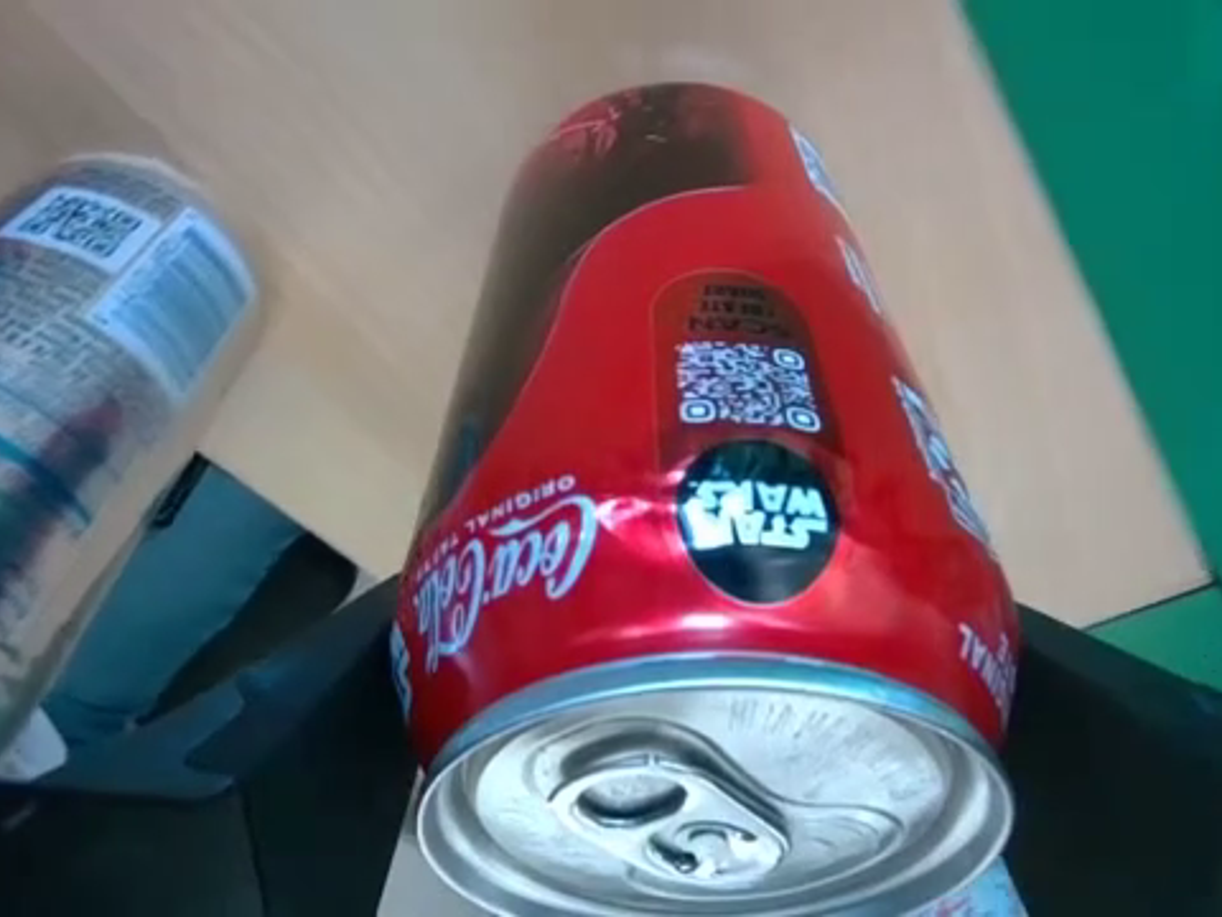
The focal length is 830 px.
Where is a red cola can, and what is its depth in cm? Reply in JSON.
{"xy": [706, 635], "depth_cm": 6.7}
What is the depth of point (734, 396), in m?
0.078
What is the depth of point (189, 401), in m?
0.148
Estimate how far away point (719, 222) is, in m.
0.099
